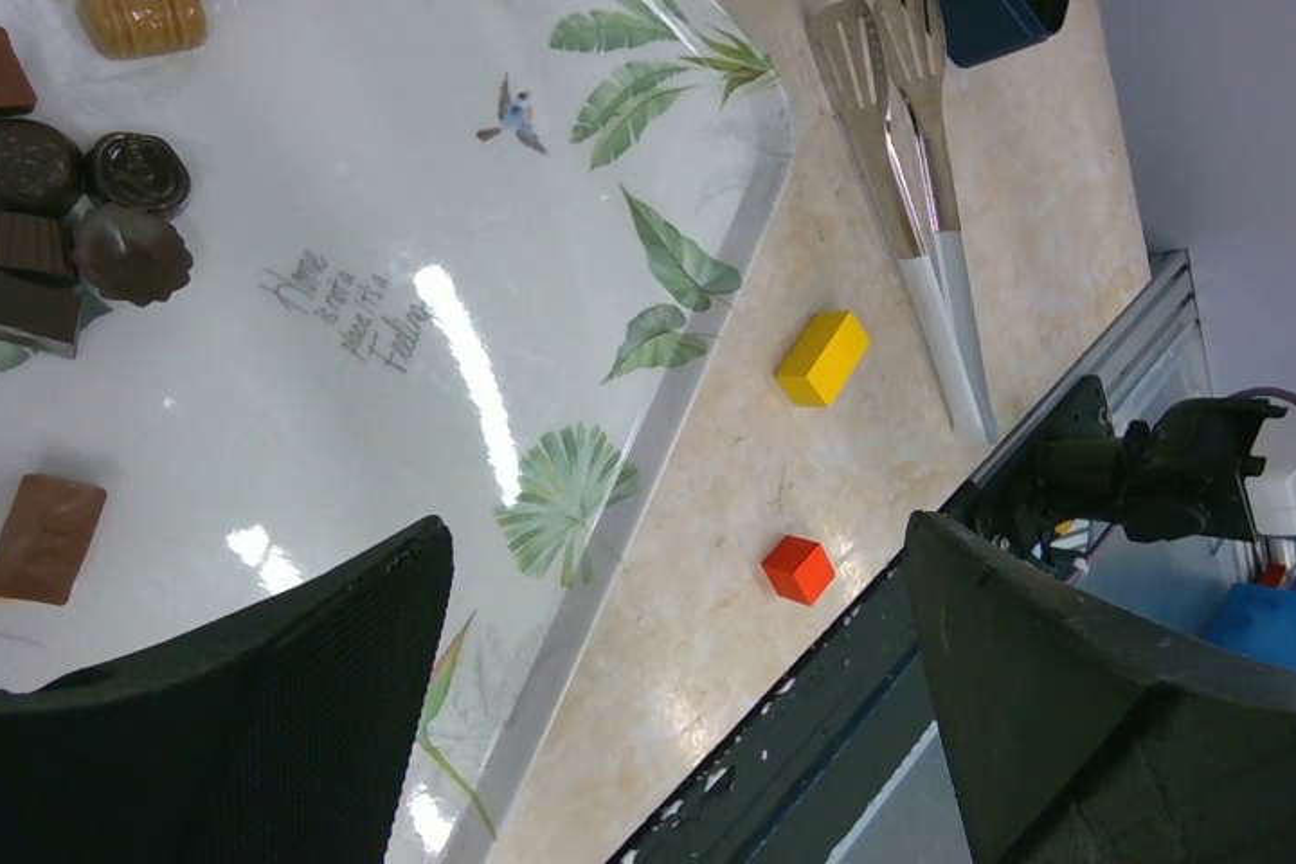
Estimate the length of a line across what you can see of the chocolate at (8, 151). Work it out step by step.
True size ≈ 2.5 cm
Edges: (1, 209), (12, 120)
Size in the image = √((12 - 1)² + (209 - 120)²) = 90 px
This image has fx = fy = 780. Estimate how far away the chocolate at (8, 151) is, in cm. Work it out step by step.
Distance = focal length · true size / size in the image = 780 · 2.5 / 90 = 21.7 cm
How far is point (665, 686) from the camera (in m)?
0.395
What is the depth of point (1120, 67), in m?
0.686
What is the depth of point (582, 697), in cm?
36.5
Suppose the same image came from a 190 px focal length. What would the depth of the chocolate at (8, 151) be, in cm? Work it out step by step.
Distance = focal length · true size / size in the image = 190 · 2.5 / 90 = 5.3 cm
